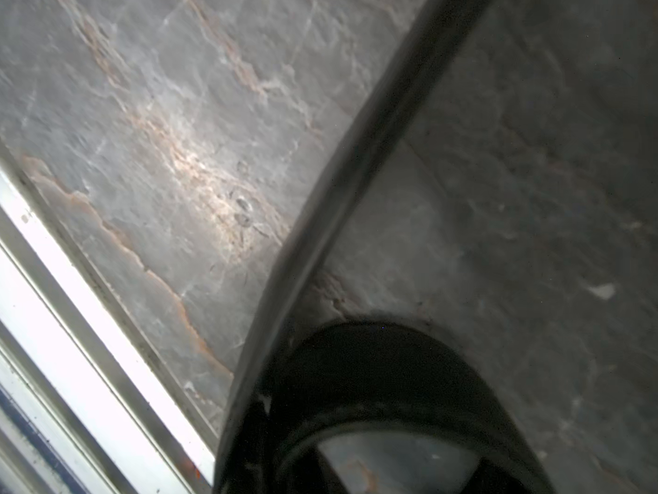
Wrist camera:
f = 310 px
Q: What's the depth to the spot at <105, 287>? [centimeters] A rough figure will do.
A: about 9 centimeters
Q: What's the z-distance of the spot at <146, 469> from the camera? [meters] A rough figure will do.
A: about 0.11 meters
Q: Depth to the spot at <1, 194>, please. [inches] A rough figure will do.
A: about 3 inches
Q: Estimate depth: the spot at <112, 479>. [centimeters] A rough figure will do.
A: about 11 centimeters
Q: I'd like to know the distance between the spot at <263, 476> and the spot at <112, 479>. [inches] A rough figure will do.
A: about 4 inches
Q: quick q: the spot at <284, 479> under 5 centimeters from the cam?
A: no
